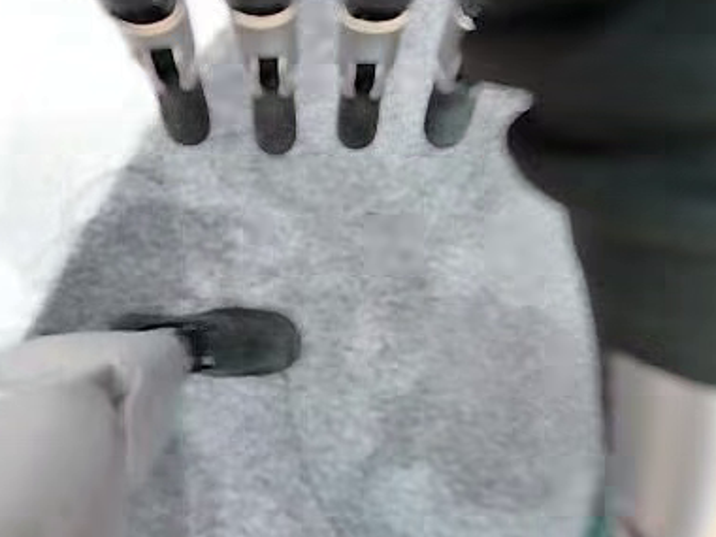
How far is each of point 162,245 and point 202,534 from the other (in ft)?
0.958

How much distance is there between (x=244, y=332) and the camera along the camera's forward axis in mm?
556

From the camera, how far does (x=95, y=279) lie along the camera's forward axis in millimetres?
566

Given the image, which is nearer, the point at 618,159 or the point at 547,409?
the point at 618,159

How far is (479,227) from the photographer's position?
2.054ft

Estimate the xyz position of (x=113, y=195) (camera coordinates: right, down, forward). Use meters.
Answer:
(-0.242, -0.073, 0.570)

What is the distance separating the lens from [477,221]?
62.6cm

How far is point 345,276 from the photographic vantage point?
1.983 feet

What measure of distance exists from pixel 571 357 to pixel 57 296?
0.530m

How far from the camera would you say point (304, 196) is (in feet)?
1.968

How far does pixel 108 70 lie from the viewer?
0.571 meters

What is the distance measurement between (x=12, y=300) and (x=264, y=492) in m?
0.314

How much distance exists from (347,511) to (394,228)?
11.56 inches

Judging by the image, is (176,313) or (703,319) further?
(176,313)

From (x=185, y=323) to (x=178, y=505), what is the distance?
18.9 centimetres

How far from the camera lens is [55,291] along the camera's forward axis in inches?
22.06

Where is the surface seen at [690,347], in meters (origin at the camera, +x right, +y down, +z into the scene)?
(0.030, 0.007, 0.057)

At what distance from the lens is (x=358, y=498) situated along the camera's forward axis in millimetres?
602

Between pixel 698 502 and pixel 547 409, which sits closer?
pixel 698 502

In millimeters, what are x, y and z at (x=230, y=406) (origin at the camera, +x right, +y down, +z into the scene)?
(-129, 139, 585)

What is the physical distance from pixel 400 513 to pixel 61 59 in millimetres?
568
